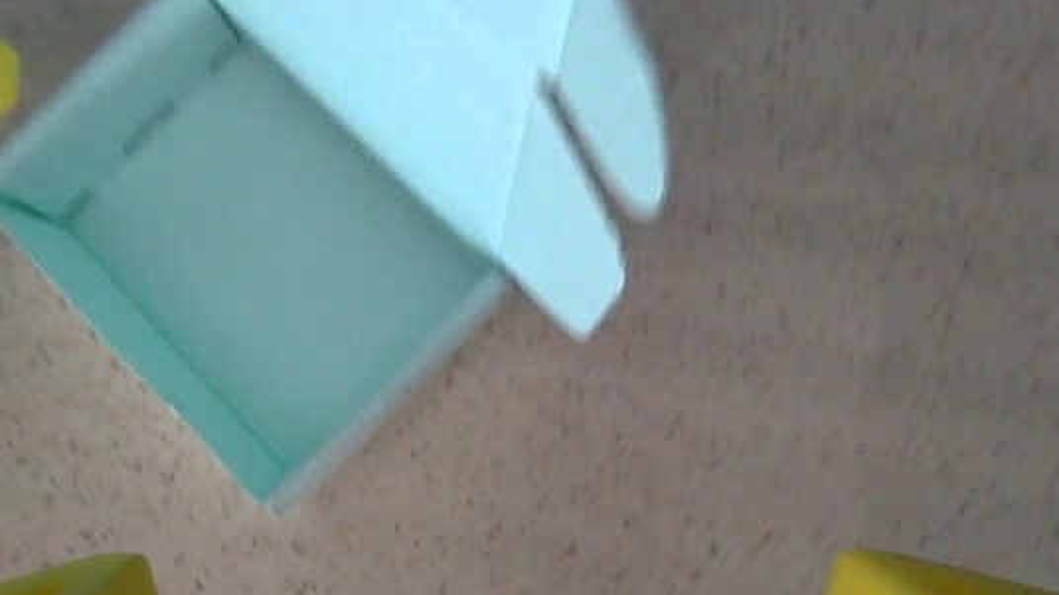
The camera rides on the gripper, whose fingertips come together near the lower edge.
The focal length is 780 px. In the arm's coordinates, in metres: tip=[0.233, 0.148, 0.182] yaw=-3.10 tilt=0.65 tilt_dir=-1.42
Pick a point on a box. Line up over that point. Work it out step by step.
Box: at (267, 250)
Where the gripper would land: (529, 504)
Gap right in the picture ≈ -0.094 m
Gap up in the picture ≈ 0.091 m
Picture right, in the arm's axes = (cos(yaw), sin(yaw)) = (cos(-3.10), sin(-3.10)) = (-0.999, -0.042)
Picture up, in the arm's axes = (-sin(yaw), cos(yaw)) = (0.042, -0.999)
Move = gap right × picture right + gap up × picture up = -0.094 × (-0.999, -0.042) + 0.091 × (0.042, -0.999) = (0.098, -0.087) m
Target = tip + move = (0.233, 0.148) + (0.098, -0.087) = (0.331, 0.061) m
Distance to move = √(0.098² + (-0.087)²) = 0.131 m
Already lined up (within 0.02 m)? 0.131 ≥ 0.02, so no
